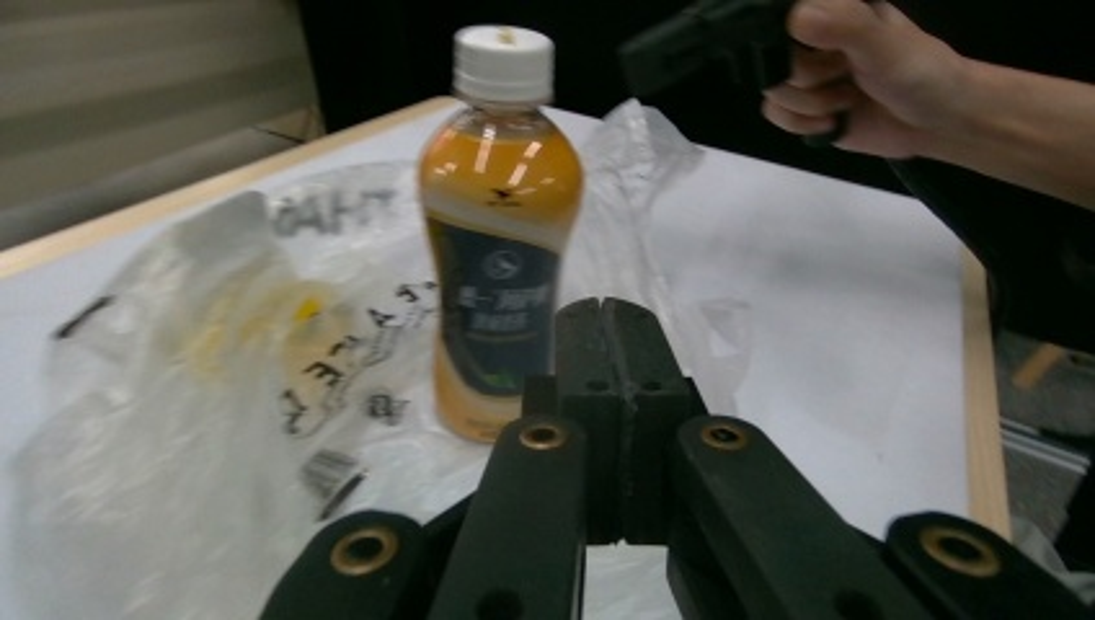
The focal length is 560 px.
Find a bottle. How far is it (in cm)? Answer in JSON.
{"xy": [499, 166], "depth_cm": 18.6}
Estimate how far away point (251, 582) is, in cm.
20.0
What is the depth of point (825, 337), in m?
0.34
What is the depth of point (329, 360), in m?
0.27
